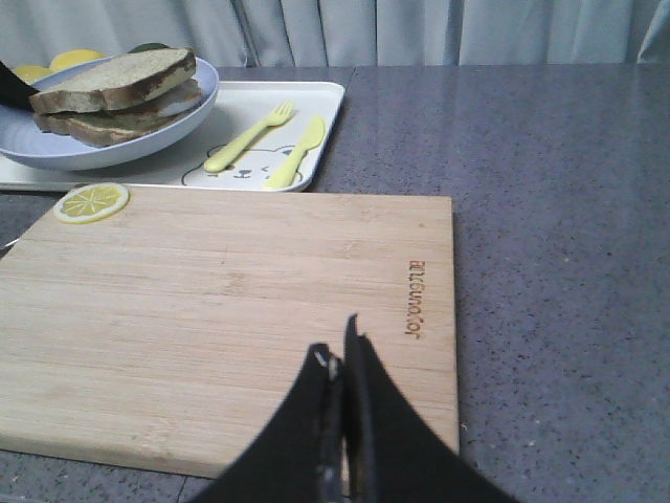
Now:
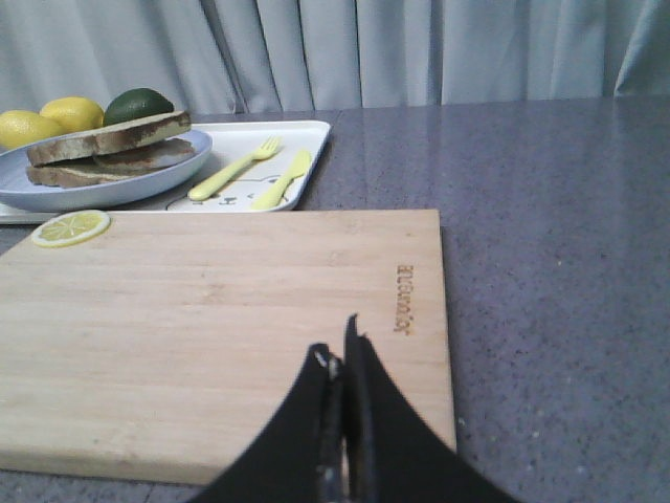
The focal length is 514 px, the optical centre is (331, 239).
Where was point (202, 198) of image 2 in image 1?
[217, 170]
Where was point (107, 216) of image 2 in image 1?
[125, 190]
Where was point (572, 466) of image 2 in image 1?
[562, 477]
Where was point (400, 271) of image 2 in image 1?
[412, 268]
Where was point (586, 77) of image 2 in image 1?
[610, 40]
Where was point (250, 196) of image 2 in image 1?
[265, 169]
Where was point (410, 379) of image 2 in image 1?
[420, 387]
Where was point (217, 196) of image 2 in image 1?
[231, 167]
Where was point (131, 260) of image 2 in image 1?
[152, 242]
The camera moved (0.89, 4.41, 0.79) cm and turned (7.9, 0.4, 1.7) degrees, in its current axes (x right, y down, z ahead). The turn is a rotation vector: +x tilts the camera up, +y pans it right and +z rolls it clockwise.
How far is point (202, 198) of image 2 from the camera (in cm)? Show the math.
In image 1: (217, 170)
Lens distortion: small
With the camera's turn undone = (217, 170) rotated by (-7.9, -0.4, -1.7) degrees = (213, 245)
Shift in y = 245 − 198 = 47 px
Pixels from centre = 245 − 239 = 6 px
Depth = (focal length × move down − pixels from centre × move ahead) ÷ shift = (514 × 4.41 − 6 × 0.79) ÷ 47 = (2266.74 − 4.74) ÷ 47 = 2262 ÷ 47 = 48.1 cm
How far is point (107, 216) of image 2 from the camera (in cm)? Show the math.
In image 1: (125, 190)
Lens distortion: small
With the camera's turn undone = (125, 190) rotated by (-7.9, -0.4, -1.7) degrees = (121, 267)
Shift in y = 267 − 216 = 51 px
Pixels from centre = 267 − 239 = 28 px
Depth = (focal length × move down − pixels from centre × move ahead) ÷ shift = (514 × 4.41 − 28 × 0.79) ÷ 51 = (2266.74 − 22.12) ÷ 51 = 2244.62 ÷ 51 = 44.0 cm
